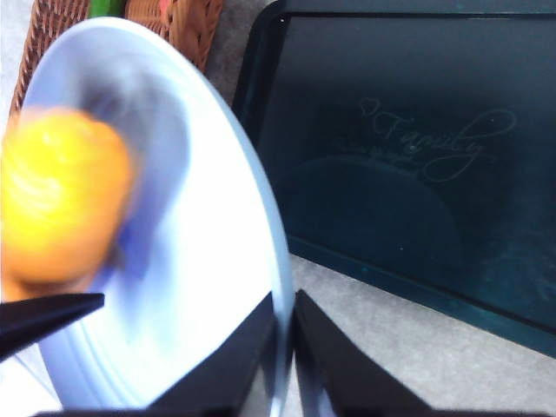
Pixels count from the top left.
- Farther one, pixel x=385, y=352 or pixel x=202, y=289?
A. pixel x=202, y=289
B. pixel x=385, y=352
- B. pixel x=385, y=352
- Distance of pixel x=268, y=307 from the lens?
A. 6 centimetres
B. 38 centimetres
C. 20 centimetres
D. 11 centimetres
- D. 11 centimetres
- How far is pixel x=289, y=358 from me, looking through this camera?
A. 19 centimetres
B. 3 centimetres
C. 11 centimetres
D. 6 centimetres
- C. 11 centimetres
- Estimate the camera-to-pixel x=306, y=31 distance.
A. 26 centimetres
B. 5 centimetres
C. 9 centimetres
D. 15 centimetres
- A. 26 centimetres
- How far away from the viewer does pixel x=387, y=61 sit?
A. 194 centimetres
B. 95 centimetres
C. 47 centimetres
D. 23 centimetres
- D. 23 centimetres
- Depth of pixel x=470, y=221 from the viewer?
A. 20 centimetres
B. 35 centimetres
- A. 20 centimetres
